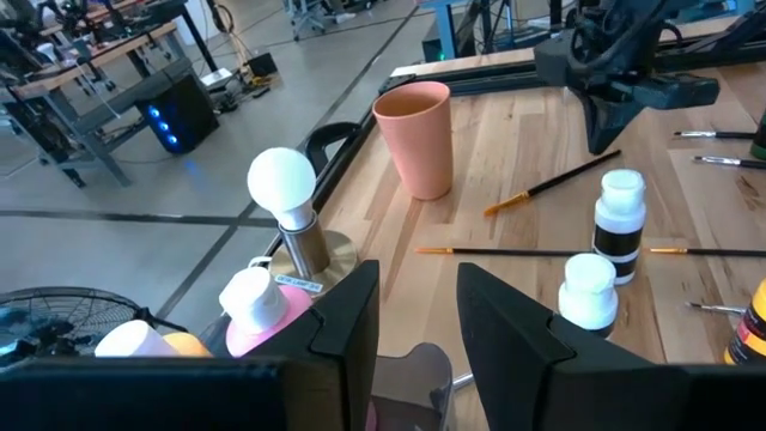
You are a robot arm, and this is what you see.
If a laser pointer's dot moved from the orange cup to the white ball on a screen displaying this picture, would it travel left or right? Left.
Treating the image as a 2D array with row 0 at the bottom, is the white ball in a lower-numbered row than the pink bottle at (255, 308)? No.
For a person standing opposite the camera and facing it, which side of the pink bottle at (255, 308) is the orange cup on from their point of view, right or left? Left.
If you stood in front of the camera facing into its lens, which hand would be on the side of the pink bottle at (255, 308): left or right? Right.
